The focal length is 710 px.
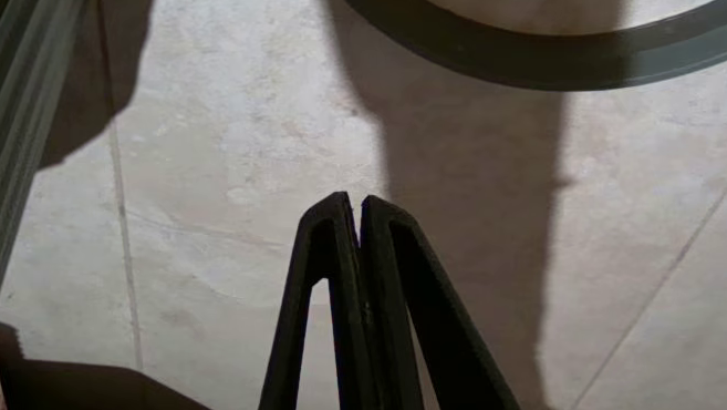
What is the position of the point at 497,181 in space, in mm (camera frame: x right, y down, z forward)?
(65, -11, 363)

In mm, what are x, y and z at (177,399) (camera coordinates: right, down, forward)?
(-132, 136, 481)

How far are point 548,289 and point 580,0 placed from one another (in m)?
0.186

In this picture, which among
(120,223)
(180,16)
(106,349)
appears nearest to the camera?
(180,16)

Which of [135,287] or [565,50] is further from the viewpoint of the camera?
[135,287]

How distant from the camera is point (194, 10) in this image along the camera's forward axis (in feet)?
0.930

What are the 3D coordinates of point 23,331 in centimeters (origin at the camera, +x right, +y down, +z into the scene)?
(-21.3, 7.9, 42.0)

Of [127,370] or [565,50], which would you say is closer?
[565,50]

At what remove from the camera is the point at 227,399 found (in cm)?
48.6

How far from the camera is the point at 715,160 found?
362mm

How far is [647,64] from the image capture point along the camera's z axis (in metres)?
0.307

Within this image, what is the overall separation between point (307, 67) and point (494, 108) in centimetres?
8.8

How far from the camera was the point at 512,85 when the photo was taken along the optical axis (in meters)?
0.304

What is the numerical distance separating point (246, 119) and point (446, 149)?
97 millimetres

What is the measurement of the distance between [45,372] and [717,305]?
1.411 feet

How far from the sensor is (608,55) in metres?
0.307

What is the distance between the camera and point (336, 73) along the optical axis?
0.311 metres

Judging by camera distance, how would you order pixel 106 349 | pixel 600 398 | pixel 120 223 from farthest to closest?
pixel 600 398 → pixel 106 349 → pixel 120 223

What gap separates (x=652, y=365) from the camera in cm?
48.6

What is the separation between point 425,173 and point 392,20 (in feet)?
0.298

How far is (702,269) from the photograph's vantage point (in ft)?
1.381

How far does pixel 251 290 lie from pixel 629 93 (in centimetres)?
22.4

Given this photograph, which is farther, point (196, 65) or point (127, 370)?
point (127, 370)
